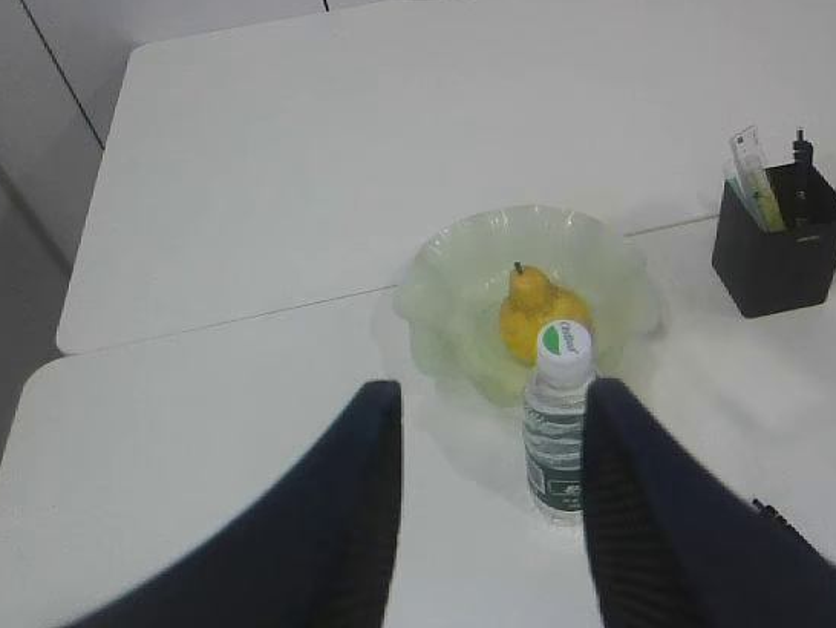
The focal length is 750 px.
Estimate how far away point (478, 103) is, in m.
0.932
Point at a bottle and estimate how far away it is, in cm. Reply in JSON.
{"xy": [559, 382], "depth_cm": 42.9}
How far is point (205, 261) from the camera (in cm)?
77.2
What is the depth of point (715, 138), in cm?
83.3
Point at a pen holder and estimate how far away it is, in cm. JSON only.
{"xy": [773, 271], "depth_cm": 60.9}
